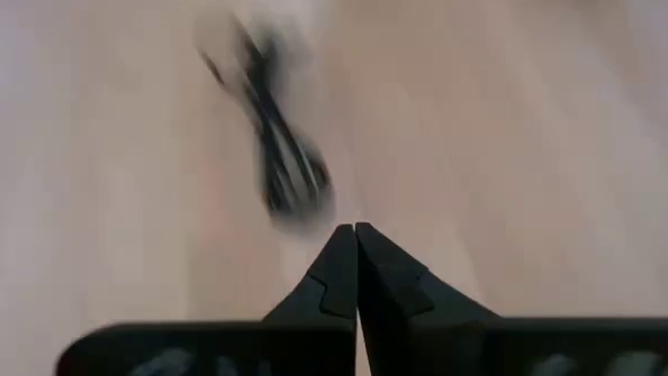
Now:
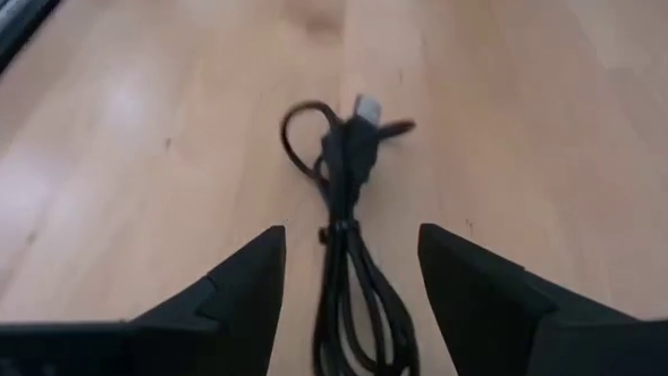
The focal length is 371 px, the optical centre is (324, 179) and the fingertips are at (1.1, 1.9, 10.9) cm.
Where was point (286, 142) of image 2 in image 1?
[206, 58]
